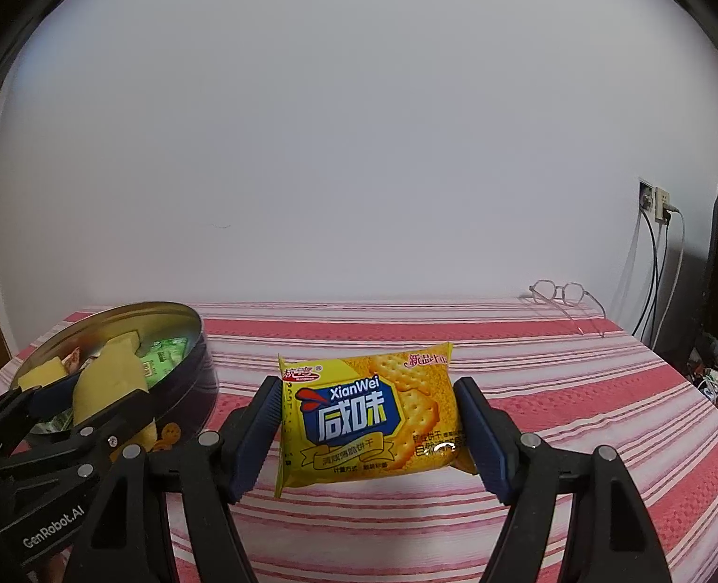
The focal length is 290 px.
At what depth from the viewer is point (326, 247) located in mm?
480

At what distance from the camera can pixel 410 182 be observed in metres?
0.44

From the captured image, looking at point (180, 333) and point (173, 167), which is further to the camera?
point (173, 167)

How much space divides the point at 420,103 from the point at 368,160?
0.14 metres

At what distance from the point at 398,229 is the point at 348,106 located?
223 mm

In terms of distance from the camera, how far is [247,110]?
39.3 cm

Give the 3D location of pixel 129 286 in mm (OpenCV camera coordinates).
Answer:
(-524, -17, 504)

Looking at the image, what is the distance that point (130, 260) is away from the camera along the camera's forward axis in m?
0.48

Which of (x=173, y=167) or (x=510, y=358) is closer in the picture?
(x=510, y=358)

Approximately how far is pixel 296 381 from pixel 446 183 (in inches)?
16.96

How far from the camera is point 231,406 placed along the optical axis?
0.788 feet

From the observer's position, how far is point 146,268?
19.37 inches

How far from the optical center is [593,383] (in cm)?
24.3

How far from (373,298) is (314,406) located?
0.41m

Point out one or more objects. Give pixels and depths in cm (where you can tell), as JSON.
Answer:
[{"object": "tin", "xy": [195, 338]}, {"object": "yellow XianWei cracker packet", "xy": [369, 414], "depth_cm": 10.1}]

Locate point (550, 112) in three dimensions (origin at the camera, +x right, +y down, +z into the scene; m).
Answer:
(0.367, -0.354, 0.385)

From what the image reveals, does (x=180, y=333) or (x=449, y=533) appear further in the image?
(x=180, y=333)

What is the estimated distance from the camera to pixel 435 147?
420mm
